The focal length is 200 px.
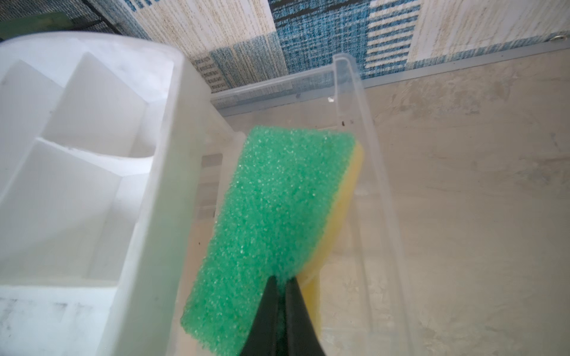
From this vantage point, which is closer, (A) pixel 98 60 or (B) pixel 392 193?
(A) pixel 98 60

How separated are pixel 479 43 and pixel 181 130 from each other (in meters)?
0.469

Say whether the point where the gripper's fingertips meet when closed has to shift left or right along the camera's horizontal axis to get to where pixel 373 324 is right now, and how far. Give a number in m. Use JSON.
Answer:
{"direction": "right", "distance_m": 0.106}

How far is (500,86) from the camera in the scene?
0.291 meters

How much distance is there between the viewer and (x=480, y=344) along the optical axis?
0.664 ft

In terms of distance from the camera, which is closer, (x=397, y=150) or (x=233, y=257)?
(x=233, y=257)

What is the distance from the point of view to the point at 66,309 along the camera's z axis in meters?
0.109

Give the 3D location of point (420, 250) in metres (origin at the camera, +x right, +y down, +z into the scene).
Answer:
(0.170, 0.085, 0.245)

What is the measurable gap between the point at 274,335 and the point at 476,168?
329 millimetres

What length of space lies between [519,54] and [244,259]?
1.583 ft

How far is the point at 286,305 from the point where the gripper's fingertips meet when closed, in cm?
2.0

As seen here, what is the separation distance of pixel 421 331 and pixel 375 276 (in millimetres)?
63

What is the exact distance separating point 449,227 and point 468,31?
0.953ft

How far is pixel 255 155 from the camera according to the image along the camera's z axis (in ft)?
0.407

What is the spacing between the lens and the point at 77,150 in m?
0.134

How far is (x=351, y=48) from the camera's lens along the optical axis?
34.4 centimetres

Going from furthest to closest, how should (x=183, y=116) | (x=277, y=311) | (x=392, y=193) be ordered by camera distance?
(x=392, y=193), (x=183, y=116), (x=277, y=311)

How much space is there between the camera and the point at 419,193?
0.269 m

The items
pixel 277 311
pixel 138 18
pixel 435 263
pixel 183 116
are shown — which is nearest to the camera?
pixel 277 311

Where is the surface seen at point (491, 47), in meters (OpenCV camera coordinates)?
(0.345, -0.198, 0.329)

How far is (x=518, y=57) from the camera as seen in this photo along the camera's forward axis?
0.993 feet

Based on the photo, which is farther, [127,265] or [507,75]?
[507,75]

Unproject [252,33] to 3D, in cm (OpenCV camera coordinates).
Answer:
(-4.8, -22.2, 33.3)

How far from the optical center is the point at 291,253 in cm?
9.8

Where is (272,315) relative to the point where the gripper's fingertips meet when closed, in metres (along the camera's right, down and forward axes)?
(-0.004, -0.005, -0.025)

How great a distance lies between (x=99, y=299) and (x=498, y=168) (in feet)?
1.336

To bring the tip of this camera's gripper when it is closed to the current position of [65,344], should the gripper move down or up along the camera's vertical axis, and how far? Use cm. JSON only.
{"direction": "down", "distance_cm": 3.1}
